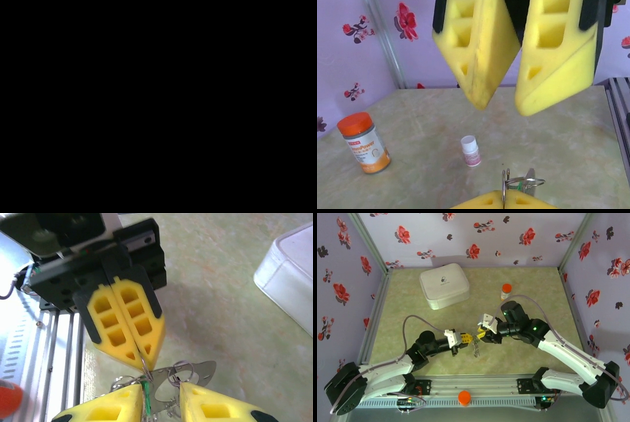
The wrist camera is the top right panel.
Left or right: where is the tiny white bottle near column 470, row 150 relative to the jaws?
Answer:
I'd say left.
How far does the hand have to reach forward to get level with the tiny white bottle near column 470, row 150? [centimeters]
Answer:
Something like 24.6 centimeters.
